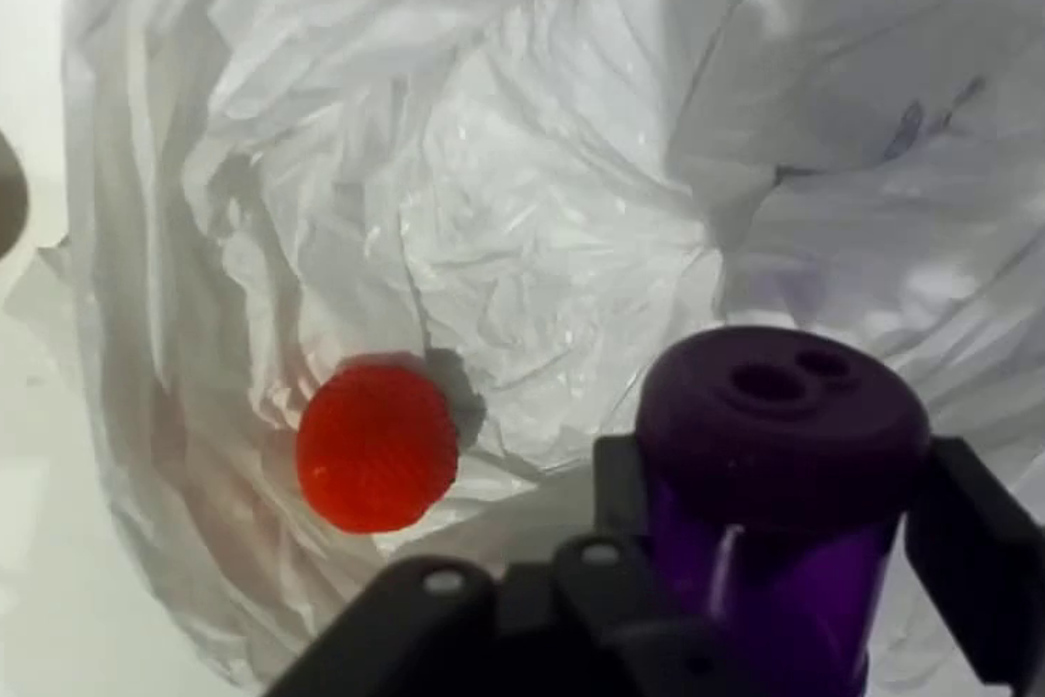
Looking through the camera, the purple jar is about 5.9 inches away.
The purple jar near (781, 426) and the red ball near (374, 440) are 5.6 inches apart.
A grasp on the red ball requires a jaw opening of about 1.7 inches.
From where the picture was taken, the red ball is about 10.4 inches away.
